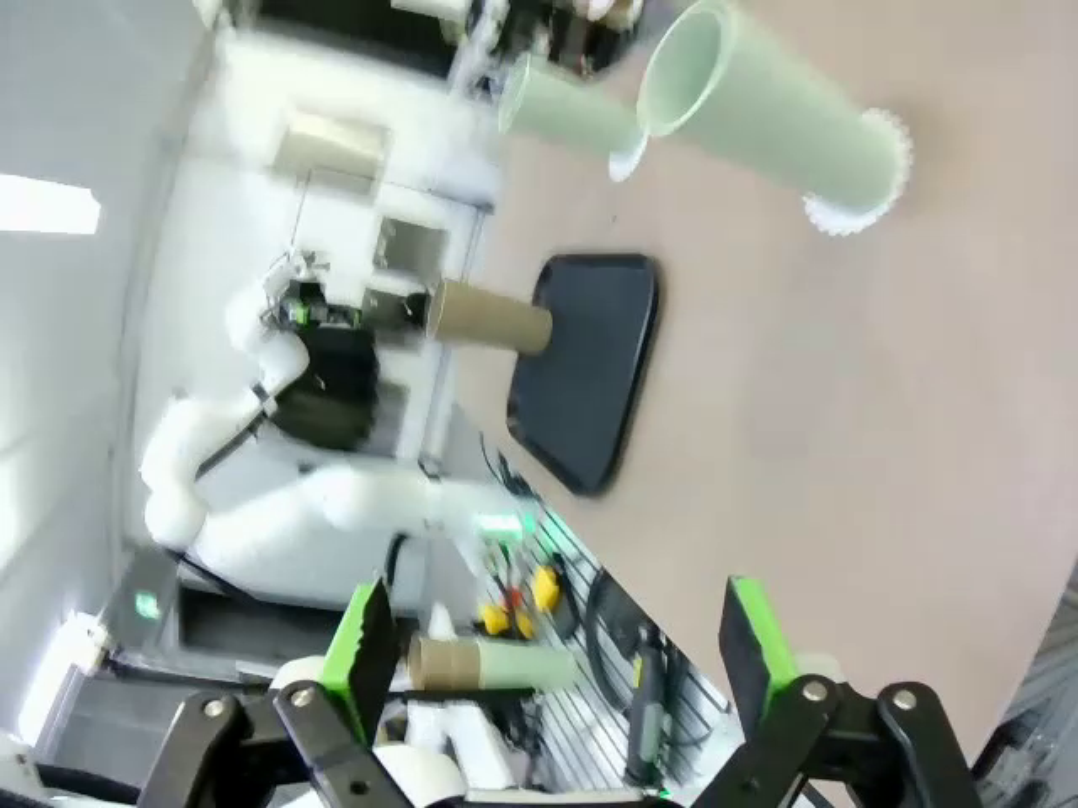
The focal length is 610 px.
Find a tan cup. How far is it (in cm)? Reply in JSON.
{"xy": [465, 312], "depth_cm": 76.1}
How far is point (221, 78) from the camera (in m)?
3.409
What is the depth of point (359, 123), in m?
3.858
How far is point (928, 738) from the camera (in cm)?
7.9
